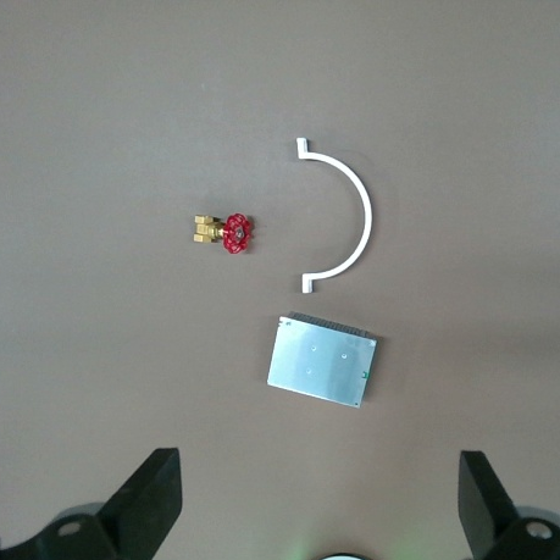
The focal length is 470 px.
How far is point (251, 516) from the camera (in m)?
0.728
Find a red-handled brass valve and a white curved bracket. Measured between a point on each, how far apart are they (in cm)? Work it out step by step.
Red-handled brass valve: at (232, 231), depth: about 59.9 cm
White curved bracket: at (305, 155), depth: about 59.2 cm
Difference in the image plane: about 13.2 cm
Depth difference = 59.9 - 59.2 = 0.7 cm
Distance = sqrt(difference in the image plane^2 + depth difference^2) = sqrt(13.2^2 + 0.7^2) = 13.2 cm
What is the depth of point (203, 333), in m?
0.677
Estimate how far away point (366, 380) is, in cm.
62.7
